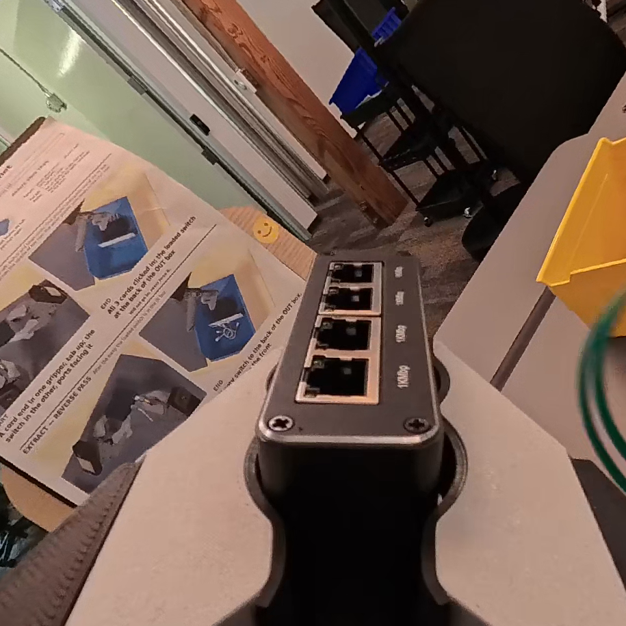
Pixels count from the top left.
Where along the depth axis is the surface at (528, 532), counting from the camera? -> It's about 0.073 meters away.
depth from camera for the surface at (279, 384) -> Roughly 0.100 meters.
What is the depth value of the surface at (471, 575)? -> Close to 0.067 meters.
